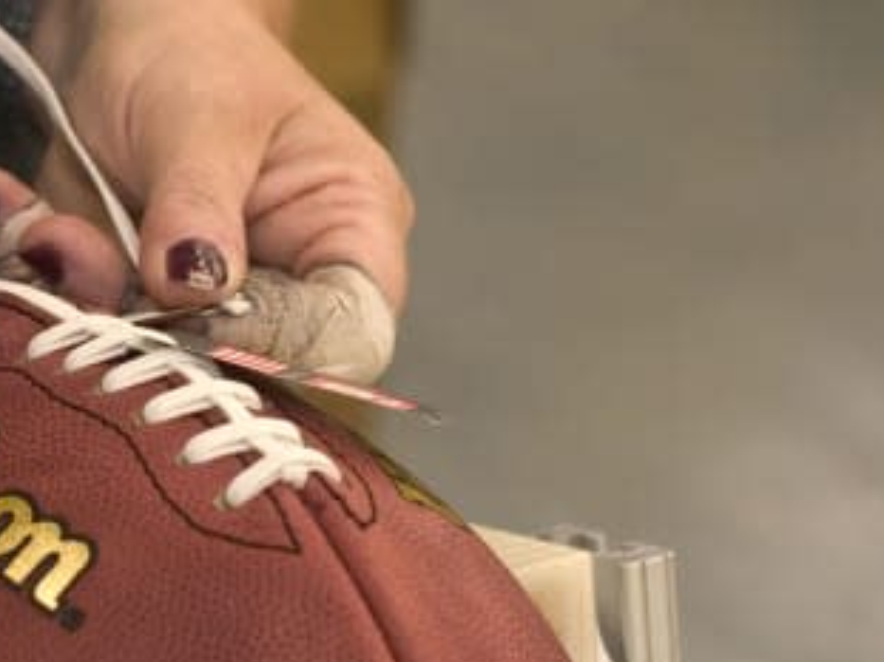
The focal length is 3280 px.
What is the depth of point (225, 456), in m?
0.774
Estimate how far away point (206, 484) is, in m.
0.765
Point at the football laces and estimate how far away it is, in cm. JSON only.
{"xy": [189, 402], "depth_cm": 79.1}
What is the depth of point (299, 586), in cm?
74.0
